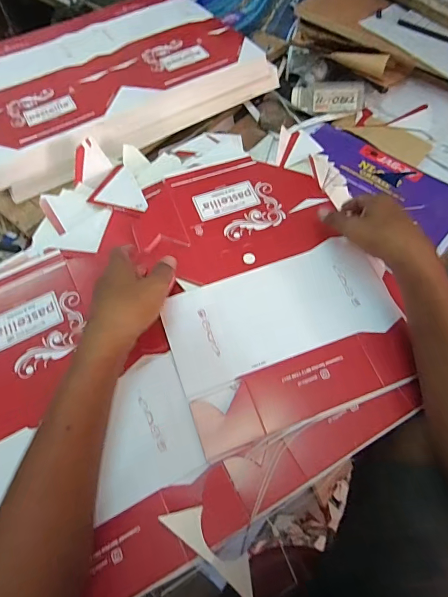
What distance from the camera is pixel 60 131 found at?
0.663 meters

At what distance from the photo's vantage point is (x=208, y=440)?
40.5cm

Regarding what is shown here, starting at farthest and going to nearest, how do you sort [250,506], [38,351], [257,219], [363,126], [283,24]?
[283,24] > [363,126] > [257,219] > [38,351] > [250,506]

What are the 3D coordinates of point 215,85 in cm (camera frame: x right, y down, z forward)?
(-1.5, -39.7, 71.3)

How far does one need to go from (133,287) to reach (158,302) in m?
0.029

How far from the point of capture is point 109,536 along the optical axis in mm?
373

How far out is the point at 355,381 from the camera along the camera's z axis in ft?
1.422

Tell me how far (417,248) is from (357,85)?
1.552 ft

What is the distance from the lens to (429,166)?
0.708 metres

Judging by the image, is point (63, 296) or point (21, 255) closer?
point (63, 296)

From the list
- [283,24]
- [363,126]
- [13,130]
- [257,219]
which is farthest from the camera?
[283,24]

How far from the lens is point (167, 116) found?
27.42 inches

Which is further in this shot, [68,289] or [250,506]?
[68,289]

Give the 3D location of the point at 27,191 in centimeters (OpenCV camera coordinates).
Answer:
(-33.2, -18.1, 65.9)

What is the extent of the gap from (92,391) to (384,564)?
1.464 feet

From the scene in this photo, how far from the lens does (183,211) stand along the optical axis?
54.3 cm

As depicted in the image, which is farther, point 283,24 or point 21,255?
point 283,24

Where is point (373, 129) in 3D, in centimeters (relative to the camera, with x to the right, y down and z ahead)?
(28.9, -32.7, 73.7)

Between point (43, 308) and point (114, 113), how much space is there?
0.392 m

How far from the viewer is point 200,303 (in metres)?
0.473

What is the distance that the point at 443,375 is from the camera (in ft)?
1.286

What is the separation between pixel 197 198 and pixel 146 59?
0.393 metres

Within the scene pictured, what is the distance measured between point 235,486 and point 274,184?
394mm
